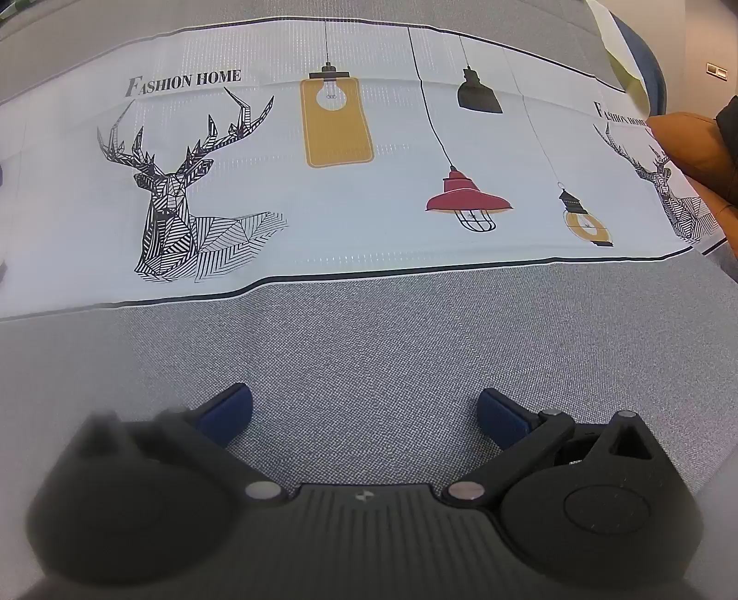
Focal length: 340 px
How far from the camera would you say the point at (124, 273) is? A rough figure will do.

24 cm

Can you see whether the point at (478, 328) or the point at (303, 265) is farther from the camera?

The point at (303, 265)

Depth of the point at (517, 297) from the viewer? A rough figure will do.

21 cm

